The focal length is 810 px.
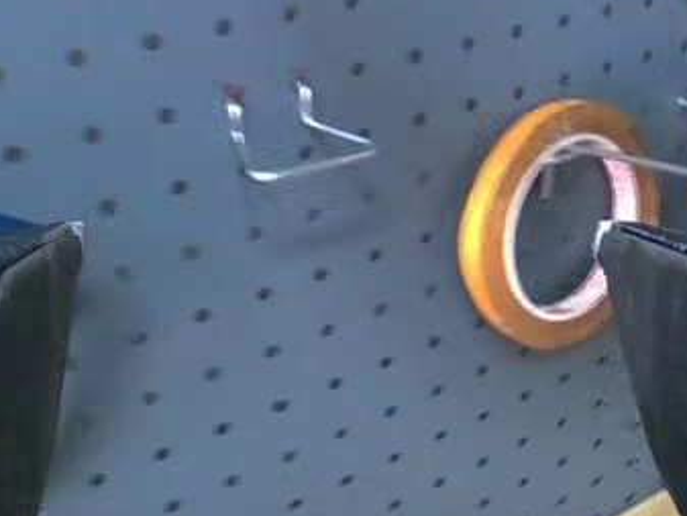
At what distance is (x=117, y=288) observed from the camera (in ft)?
0.855

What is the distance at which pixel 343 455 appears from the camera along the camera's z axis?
1.103ft

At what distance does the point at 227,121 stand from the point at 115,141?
3.9 cm

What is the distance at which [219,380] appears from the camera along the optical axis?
29.5 cm

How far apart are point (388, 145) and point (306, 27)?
5.6 cm

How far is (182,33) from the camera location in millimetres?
250

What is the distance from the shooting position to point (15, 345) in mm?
79

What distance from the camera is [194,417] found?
0.965ft

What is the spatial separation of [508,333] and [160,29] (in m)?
0.185

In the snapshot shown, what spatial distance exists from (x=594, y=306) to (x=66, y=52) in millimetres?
241

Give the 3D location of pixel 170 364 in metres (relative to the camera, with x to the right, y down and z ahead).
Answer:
(-0.061, 0.037, 0.281)

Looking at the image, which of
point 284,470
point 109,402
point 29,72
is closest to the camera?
point 29,72

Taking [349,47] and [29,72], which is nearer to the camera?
[29,72]

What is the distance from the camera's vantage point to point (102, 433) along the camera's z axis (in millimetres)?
277

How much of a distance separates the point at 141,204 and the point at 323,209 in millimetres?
69

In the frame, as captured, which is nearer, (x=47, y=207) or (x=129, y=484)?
(x=47, y=207)

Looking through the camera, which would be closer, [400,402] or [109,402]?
[109,402]

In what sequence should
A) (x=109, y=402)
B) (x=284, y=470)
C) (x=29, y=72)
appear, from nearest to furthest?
1. (x=29, y=72)
2. (x=109, y=402)
3. (x=284, y=470)

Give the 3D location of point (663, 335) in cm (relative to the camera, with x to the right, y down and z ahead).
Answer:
(3.7, 0.9, 9.8)

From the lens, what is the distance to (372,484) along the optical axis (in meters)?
0.350

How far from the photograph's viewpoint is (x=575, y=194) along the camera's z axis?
353 mm

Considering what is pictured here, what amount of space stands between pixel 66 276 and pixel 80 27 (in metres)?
0.159

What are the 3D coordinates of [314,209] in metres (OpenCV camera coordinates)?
(-0.011, -0.018, 0.294)
